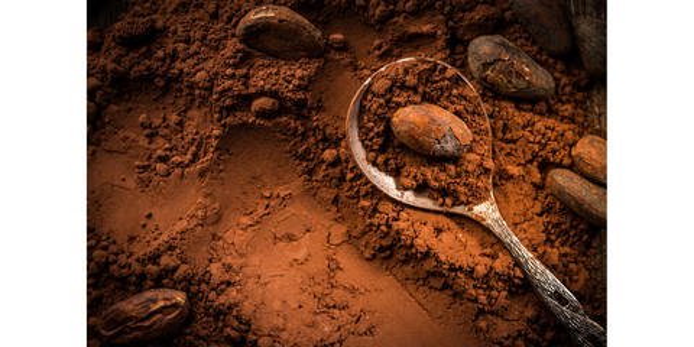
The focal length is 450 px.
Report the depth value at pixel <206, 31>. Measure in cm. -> Depth: 12.3 cm.
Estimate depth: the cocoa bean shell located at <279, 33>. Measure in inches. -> I'd say 4.6 in.
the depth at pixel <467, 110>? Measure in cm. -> Approximately 11.8 cm.
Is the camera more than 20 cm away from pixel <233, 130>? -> Nope
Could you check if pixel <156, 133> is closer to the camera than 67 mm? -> Nope
